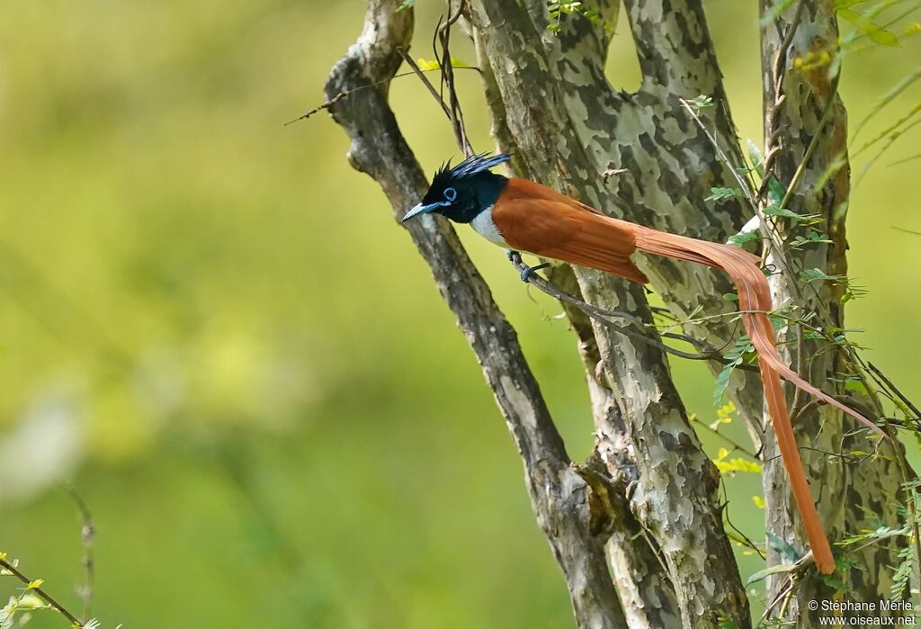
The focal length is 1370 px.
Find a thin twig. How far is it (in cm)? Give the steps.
Location: (362, 86)
Edge pixels: (283, 125), (478, 68)
Apparent size = √((478 - 283)² + (125 - 68)²) = 203 px
Actual size ≈ 12.4 cm
Depth = focal length × actual size / apparent size = 1370 × 12.4 / 203 = 83.7 cm
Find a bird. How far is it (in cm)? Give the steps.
Location: (612, 252)
Edge pixels: (468, 157), (888, 436)
Apparent size = √((888 - 468)² + (436 - 157)²) = 504 px
Actual size ≈ 25.4 cm
Depth = focal length × actual size / apparent size = 1370 × 25.4 / 504 = 69.0 cm
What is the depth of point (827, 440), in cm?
70.7
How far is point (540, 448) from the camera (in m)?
0.845
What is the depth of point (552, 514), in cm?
83.8
